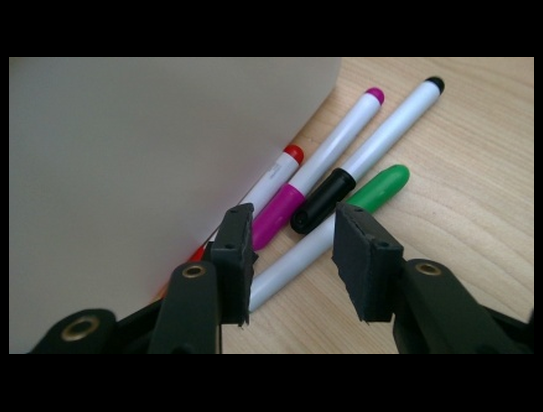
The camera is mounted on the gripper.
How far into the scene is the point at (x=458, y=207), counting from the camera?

16.2 cm

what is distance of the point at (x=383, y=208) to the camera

16.9 cm

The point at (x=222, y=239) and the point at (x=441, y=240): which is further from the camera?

The point at (x=441, y=240)

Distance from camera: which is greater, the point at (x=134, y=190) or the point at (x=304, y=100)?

The point at (x=304, y=100)

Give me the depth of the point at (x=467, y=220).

15.9 cm

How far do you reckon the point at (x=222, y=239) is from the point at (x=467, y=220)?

15.3 cm

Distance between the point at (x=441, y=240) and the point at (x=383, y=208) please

3.7 cm

